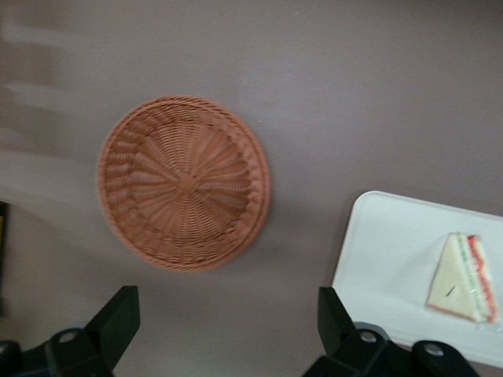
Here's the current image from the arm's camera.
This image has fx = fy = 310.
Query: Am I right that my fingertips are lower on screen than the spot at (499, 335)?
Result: no
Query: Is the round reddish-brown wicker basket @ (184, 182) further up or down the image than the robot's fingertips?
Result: up
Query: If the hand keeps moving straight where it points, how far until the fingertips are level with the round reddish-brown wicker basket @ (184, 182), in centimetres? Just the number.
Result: 38.3
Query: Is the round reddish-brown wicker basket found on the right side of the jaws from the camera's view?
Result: no
